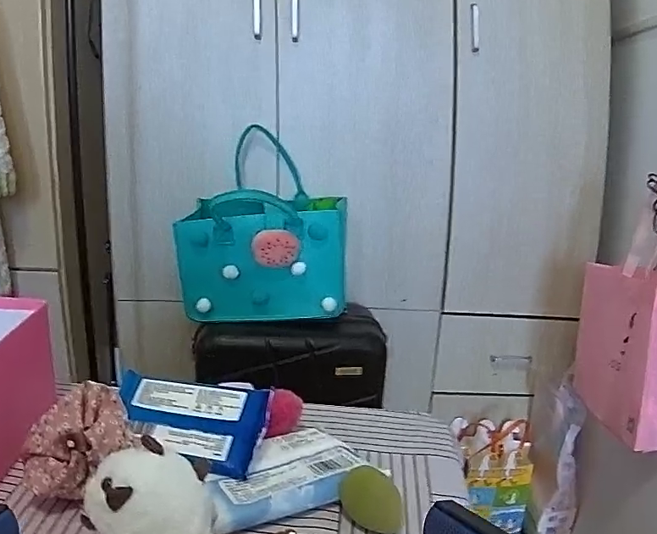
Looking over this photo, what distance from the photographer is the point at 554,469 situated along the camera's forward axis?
1.263m

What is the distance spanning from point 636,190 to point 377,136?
0.530 metres

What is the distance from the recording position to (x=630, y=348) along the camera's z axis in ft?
3.172

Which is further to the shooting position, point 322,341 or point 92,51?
point 92,51

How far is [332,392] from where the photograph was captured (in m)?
1.130

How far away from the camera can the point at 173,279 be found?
1304 millimetres

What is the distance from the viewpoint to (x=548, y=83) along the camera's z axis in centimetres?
121.8

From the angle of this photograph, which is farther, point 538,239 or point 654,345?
point 538,239

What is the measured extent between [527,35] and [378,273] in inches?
23.43

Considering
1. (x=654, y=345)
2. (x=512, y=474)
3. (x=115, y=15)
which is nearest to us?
(x=654, y=345)

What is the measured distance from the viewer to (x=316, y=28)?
1.184 meters

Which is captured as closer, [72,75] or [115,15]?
[115,15]

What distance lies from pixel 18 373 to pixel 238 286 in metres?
0.666

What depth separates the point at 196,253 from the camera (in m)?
1.099

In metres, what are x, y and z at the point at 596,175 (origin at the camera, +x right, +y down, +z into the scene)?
(0.578, -0.211, 1.266)

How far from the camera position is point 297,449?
0.486 m

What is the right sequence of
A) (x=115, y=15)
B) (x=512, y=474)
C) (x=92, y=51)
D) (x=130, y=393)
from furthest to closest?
(x=92, y=51), (x=512, y=474), (x=115, y=15), (x=130, y=393)

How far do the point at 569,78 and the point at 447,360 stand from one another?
667mm

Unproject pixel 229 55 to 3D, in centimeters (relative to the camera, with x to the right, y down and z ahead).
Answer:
(-18.0, -42.2, 119.3)

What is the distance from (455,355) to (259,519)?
1.011 meters

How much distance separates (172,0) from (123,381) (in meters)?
0.924

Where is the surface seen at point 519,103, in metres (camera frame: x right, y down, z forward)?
(0.396, -0.339, 1.228)

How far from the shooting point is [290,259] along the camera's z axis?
3.620ft
